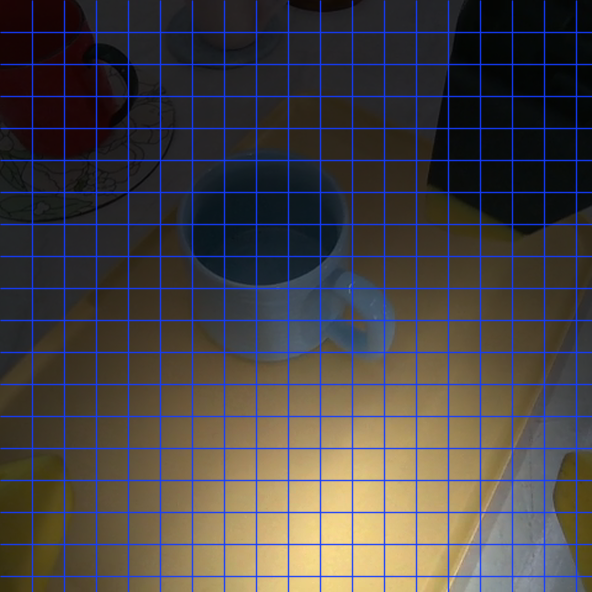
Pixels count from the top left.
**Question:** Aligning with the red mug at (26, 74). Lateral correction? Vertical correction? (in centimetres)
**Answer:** left by 18.2, up by 6.6

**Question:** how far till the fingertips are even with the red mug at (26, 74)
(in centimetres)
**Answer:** 27.4

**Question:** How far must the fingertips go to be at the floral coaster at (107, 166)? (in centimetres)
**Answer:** 35.4

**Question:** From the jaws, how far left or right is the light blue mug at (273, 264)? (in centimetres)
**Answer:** left by 2.4

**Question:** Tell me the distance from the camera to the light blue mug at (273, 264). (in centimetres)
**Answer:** 32.8

